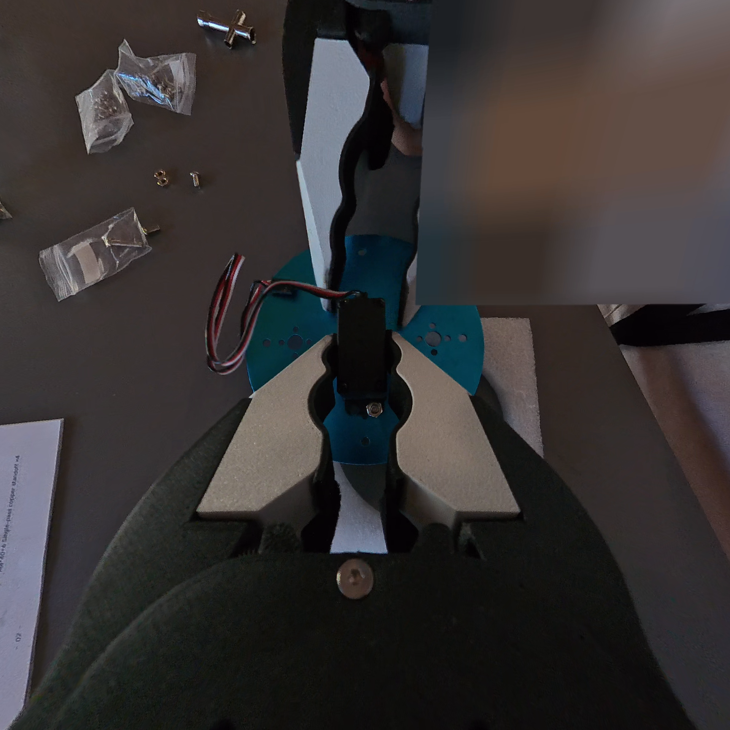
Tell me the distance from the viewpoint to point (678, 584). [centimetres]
14.2 centimetres

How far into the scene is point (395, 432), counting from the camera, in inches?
3.2 inches

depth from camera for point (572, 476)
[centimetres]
15.6 centimetres

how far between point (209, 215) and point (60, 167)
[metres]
0.120 metres

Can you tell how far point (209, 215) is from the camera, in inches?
8.0 inches

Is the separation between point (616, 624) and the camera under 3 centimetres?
no

